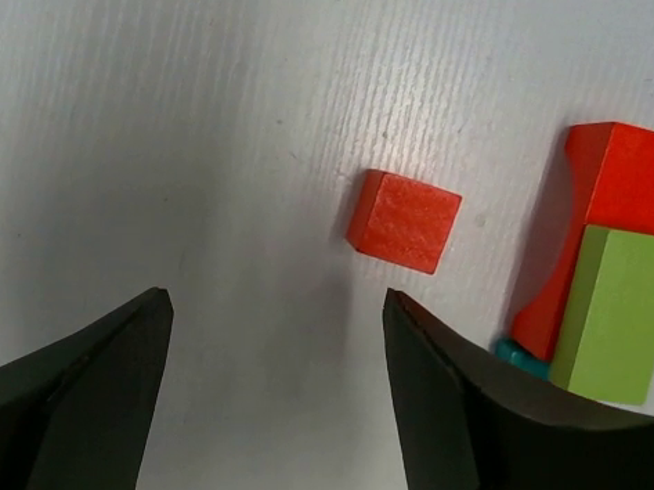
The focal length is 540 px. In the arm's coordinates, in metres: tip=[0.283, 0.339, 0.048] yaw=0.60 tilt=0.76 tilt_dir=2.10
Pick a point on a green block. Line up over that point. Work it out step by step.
Green block: pixel (625, 280)
Where the gripper would land: (273, 279)
Gap right in the image ~ 0.097 m
Gap up in the image ~ 0.007 m
Image right, in the arm's axes = (cos(yaw), sin(yaw)) = (cos(0.60), sin(0.60)) = (0.825, 0.565)
Image up, in the arm's axes = (-sin(yaw), cos(yaw)) = (-0.565, 0.825)
Move = gap right * image right + gap up * image up = 0.097 * (0.825, 0.565) + 0.007 * (-0.565, 0.825) = (0.076, 0.061) m
Target = tip + move = (0.283, 0.339) + (0.076, 0.061) = (0.359, 0.400) m
Length of the move = sqrt(0.076**2 + 0.061**2) = 0.097 m
Lined up before moving (within 0.02 m)? 0.097 >= 0.02, so no
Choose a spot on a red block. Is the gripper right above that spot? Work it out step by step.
Red block: pixel (401, 222)
Where the gripper would land: (273, 279)
Gap right in the image ~ 0.036 m
Gap up in the image ~ 0.023 m
Image right, in the arm's axes = (cos(yaw), sin(yaw)) = (cos(0.60), sin(0.60)) = (0.825, 0.565)
Image up, in the arm's axes = (-sin(yaw), cos(yaw)) = (-0.565, 0.825)
Move = gap right * image right + gap up * image up = 0.036 * (0.825, 0.565) + 0.023 * (-0.565, 0.825) = (0.017, 0.039) m
Target = tip + move = (0.283, 0.339) + (0.017, 0.039) = (0.300, 0.378) m
Length of the move = sqrt(0.017**2 + 0.039**2) = 0.043 m
Lined up (within 0.02 m)? 0.043 >= 0.02, so no
